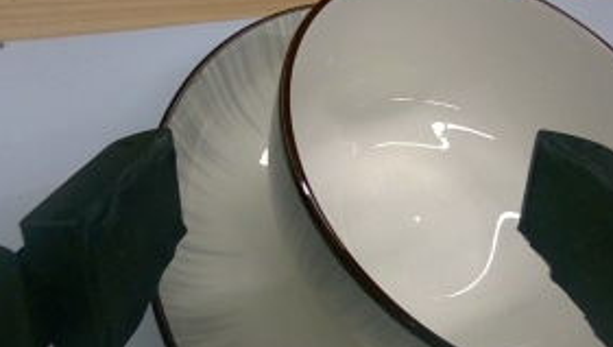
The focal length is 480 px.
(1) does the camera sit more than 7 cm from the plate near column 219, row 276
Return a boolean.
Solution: true
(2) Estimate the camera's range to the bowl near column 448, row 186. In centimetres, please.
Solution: Roughly 17.2 cm from the viewpoint.
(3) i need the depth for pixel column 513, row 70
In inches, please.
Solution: That's 5.8 in.
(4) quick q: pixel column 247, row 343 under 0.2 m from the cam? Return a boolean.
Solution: true
